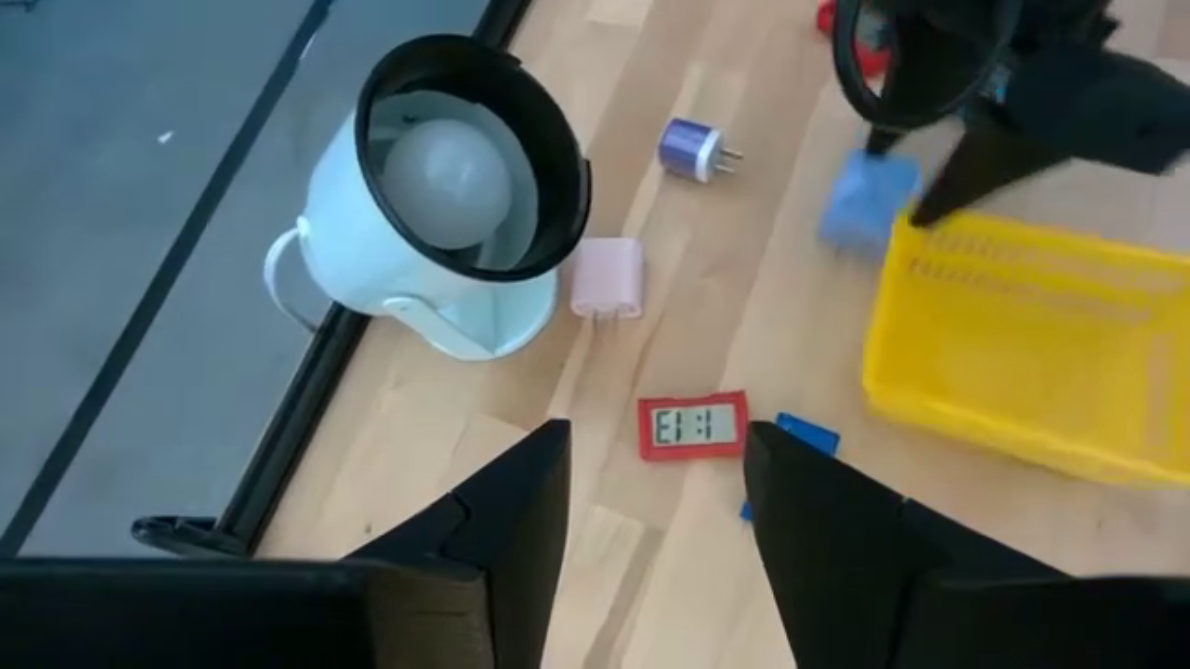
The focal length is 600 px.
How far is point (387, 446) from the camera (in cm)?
38.6
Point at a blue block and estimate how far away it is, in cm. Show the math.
Pixel: (878, 184)
Edge pixels: (846, 248), (892, 157)
Span in pixels = sqrt((892 - 846)^2 + (248 - 157)^2) = 102 px
True span: about 6.2 cm
Depth = focal length * true span / span in pixels = 600 * 6.2 / 102 = 36.5 cm
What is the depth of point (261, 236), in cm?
155.1
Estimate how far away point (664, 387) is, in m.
0.365
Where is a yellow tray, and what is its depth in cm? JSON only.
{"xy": [1027, 354], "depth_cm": 33.2}
